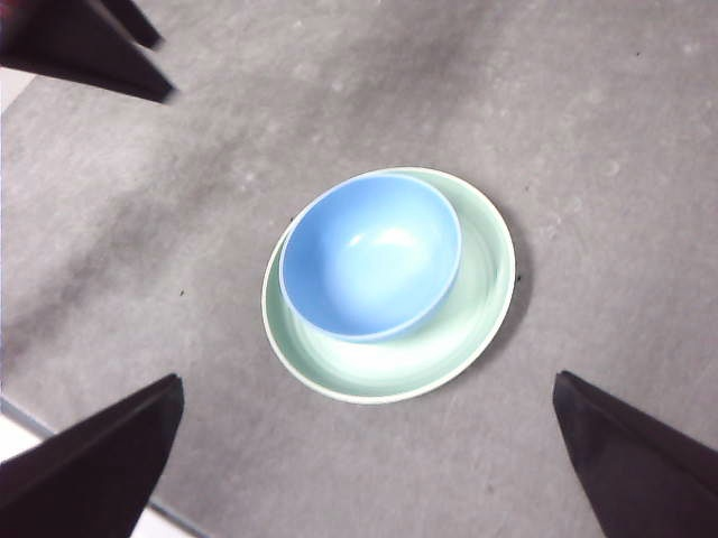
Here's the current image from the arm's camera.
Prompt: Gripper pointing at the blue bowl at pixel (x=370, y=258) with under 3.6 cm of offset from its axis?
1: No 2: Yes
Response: 1

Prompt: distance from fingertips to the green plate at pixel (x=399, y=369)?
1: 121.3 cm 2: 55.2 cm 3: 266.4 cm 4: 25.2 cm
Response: 4

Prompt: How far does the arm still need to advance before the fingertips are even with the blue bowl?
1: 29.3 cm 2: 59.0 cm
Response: 1

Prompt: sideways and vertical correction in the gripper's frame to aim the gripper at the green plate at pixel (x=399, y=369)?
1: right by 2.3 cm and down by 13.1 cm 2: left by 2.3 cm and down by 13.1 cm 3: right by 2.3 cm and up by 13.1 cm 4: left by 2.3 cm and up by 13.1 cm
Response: 1

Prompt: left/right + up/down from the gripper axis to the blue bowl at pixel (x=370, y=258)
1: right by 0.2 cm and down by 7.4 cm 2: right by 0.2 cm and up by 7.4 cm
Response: 1

